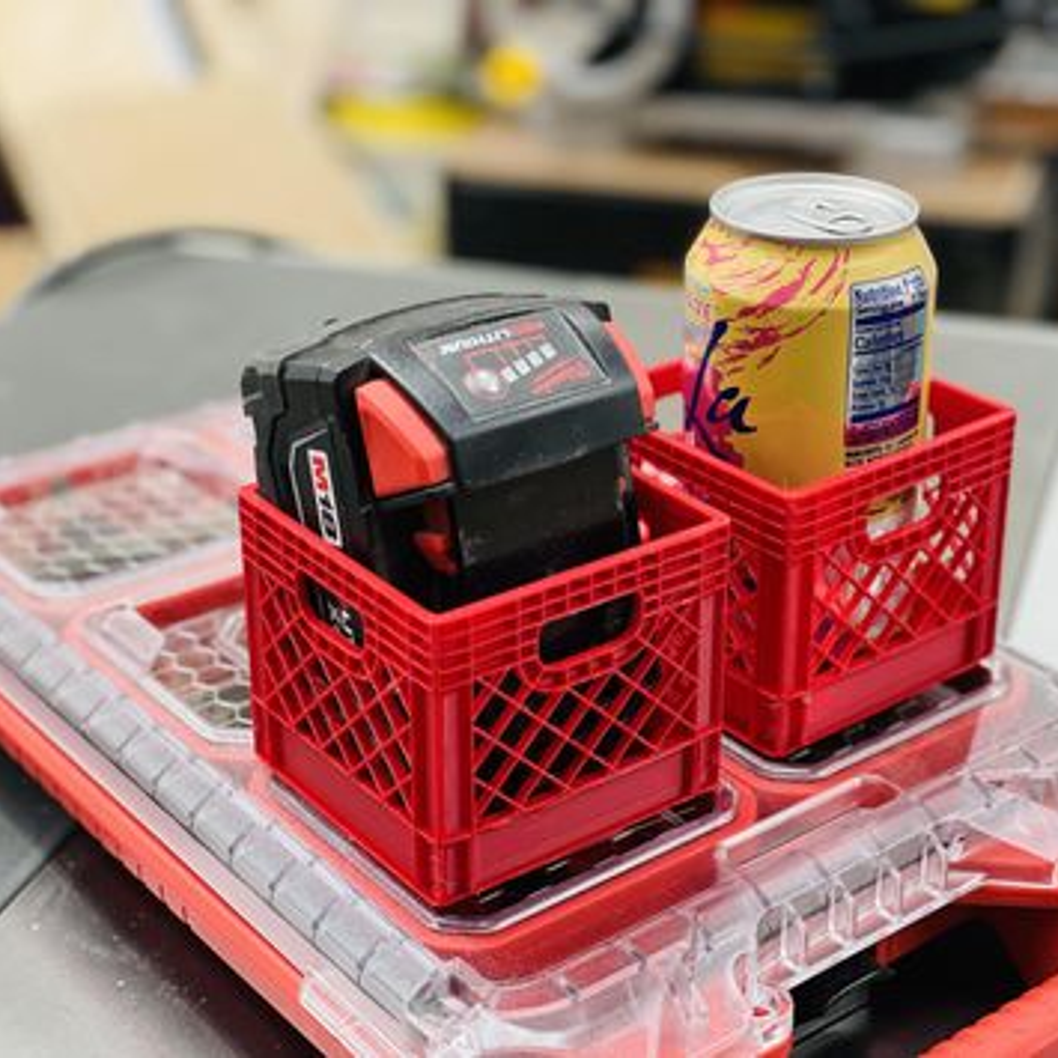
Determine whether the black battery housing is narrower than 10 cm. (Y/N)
Y
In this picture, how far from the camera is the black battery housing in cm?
68.0 cm
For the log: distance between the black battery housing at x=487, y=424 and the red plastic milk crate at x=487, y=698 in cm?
6.6 cm
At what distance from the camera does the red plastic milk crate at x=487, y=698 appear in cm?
68.8 cm
